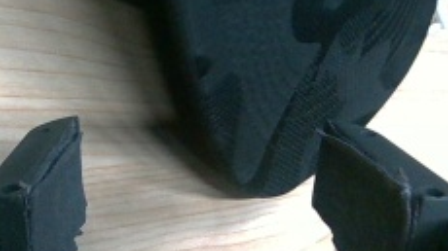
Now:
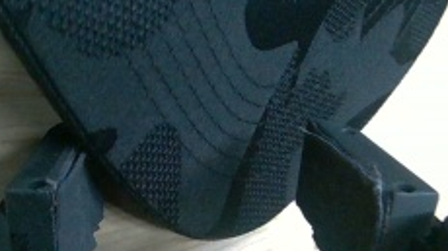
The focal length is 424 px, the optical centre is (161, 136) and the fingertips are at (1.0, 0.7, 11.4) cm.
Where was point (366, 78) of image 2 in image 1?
[361, 93]
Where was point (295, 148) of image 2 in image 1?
[308, 136]
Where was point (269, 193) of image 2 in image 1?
[289, 168]
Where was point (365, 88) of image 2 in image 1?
[359, 101]
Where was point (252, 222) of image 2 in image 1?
[275, 188]
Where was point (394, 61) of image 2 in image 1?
[380, 85]
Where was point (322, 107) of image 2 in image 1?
[329, 107]
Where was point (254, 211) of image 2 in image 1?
[277, 178]
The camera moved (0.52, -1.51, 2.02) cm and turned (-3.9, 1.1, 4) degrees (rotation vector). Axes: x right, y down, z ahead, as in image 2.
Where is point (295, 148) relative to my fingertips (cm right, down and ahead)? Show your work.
In image 1: (308, 136)
Lens distortion: small
With the camera's turn undone = (308, 136) rotated by (3.9, -1.1, -4) degrees = (298, 97)
Disparity in y = 97 − 148 = -51 px
Pixels from centre = 97 − 136 = -39 px
Depth = (focal length × move down − pixels from centre × move ahead) ÷ disparity = (424 × (-1.51) − (-39) × 2.02) ÷ (-51) = (-640.24 − (-78.78)) ÷ (-51) = -561.46 ÷ (-51) = 11.0 cm
Right of the camera = (x − centre x) × depth ÷ focal length = (295 − 161) × 11.0 ÷ 424 = 3.5 cm
Down from the camera = (y − centre y) × depth ÷ focal length = (148 − 136) × 11.0 ÷ 424 = 0.3 cm
From the fingertips = (right, down, depth) − fingertips = (3.5, 0.3, 11.0) − (1.0, 0.7, 11.4) = (2.5, -0.4, -0.4) cm
Between the fingers? maybe
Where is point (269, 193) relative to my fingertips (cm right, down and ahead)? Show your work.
In image 1: (289, 168)
Lens distortion: small
With the camera's turn undone = (289, 168) rotated by (3.9, -1.1, -4) degrees = (281, 130)
Disparity in y = 130 − 193 = -63 px
Pixels from centre = 130 − 136 = -6 px
Depth = (focal length × move down − pixels from centre × move ahead) ÷ disparity = (424 × (-1.51) − (-6) × 2.02) ÷ (-63) = (-640.24 − (-12.12)) ÷ (-63) = -628.12 ÷ (-63) = 10.0 cm
Right of the camera = (x − centre x) × depth ÷ focal length = (269 − 161) × 10.0 ÷ 424 = 2.5 cm
Down from the camera = (y − centre y) × depth ÷ focal length = (193 − 136) × 10.0 ÷ 424 = 1.3 cm
From the fingertips = (right, down, depth) − fingertips = (2.5, 1.3, 10.0) − (1.0, 0.7, 11.4) = (1.5, 0.6, -1.4) cm
Between the fingers? yes
